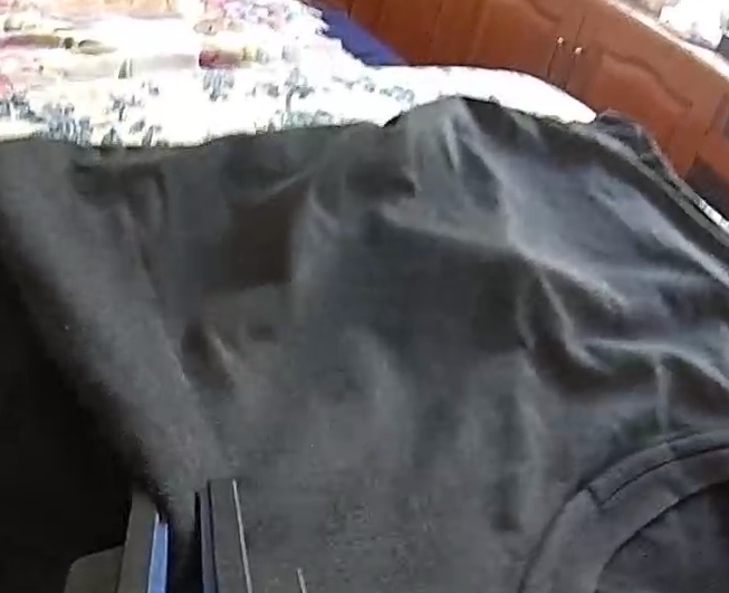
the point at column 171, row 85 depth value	35.4 cm
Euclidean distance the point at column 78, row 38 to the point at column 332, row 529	110.0 cm
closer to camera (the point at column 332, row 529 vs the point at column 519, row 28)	the point at column 332, row 529
